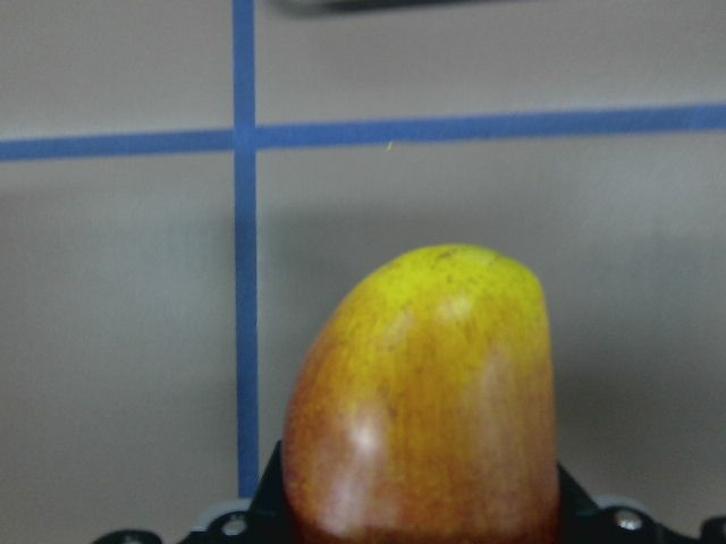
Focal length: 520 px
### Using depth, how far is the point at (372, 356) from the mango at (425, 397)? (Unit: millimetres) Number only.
15

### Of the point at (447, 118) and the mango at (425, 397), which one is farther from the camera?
point at (447, 118)

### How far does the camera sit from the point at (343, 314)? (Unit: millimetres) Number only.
133

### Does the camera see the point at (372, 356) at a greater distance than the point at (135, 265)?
No.

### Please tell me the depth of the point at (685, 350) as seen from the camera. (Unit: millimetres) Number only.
216

